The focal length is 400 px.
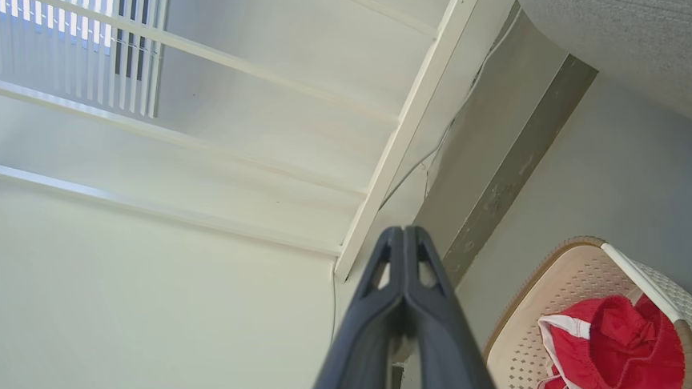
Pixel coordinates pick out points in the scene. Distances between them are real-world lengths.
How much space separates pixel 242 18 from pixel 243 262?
0.58 m

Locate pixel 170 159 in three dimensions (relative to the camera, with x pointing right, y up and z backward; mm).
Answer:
(-423, 84, -1004)

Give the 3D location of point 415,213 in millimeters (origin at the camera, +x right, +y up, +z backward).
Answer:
(202, -55, -1123)

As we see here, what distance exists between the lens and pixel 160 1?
75.0cm

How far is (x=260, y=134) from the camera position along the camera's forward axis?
109.1 centimetres

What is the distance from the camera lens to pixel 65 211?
93.3cm

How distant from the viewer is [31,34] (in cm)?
80.7

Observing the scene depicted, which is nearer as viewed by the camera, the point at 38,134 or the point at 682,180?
the point at 682,180

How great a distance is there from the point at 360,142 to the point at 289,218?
0.29 metres

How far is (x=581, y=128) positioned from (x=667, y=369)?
0.43 meters

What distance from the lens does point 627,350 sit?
374 millimetres

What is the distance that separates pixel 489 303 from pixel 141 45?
0.87 metres

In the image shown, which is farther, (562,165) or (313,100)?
(313,100)

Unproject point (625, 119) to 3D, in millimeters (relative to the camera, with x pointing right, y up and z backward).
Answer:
(431, 117, -559)

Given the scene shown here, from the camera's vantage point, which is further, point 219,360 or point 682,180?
point 219,360

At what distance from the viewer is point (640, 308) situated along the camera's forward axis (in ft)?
1.28

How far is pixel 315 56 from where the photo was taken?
3.263 ft

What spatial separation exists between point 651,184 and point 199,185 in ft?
3.07

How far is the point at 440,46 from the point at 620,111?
1.119 ft

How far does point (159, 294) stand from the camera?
0.94m

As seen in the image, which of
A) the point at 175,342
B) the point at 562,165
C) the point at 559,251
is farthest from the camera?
the point at 175,342

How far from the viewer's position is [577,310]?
0.44m

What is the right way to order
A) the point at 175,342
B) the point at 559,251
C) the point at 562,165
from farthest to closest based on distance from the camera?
the point at 175,342 > the point at 562,165 > the point at 559,251
